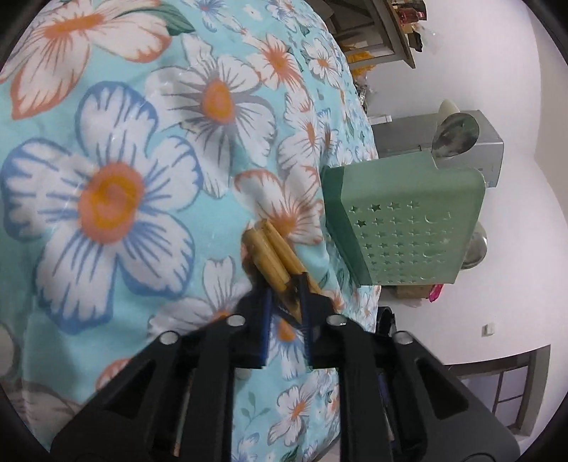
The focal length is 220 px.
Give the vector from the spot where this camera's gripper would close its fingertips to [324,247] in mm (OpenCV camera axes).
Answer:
(27, -20, 21)

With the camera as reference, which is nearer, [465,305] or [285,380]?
[285,380]

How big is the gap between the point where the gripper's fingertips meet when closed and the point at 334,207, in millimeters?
81

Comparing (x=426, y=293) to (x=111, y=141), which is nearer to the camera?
(x=111, y=141)

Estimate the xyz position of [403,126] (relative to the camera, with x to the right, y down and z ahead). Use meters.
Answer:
(1.170, -0.986, 1.778)

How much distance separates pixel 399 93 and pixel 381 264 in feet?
7.426

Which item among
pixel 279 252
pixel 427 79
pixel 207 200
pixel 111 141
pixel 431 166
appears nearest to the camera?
pixel 111 141

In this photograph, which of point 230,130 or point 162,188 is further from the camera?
point 230,130

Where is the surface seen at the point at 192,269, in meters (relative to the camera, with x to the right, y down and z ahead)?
(-0.032, 0.015, 0.069)

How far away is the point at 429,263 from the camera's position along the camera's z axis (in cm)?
20.5

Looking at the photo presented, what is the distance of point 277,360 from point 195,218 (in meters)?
0.095

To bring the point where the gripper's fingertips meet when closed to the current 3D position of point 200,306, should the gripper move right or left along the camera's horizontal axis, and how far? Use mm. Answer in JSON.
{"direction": "left", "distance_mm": 30}

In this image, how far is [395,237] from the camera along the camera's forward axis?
0.188m

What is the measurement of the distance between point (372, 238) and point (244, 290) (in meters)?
0.149

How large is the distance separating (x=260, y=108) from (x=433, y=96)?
246.1cm

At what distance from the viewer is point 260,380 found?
0.098 m

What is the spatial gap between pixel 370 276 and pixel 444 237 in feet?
0.396

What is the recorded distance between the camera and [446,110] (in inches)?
5.01

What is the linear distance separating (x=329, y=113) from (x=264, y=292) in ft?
0.565

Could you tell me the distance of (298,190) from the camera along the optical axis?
124mm

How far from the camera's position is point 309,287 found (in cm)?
10.4

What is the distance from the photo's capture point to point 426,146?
1516mm

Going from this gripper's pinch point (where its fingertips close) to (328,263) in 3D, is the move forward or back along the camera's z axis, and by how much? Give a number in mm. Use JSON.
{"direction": "forward", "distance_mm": 29}

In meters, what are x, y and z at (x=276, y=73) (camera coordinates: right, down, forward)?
(-0.006, -0.092, 0.108)

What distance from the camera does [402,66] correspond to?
144.9cm

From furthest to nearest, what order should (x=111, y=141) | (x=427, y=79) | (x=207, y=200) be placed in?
1. (x=427, y=79)
2. (x=207, y=200)
3. (x=111, y=141)

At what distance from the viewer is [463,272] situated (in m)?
1.410
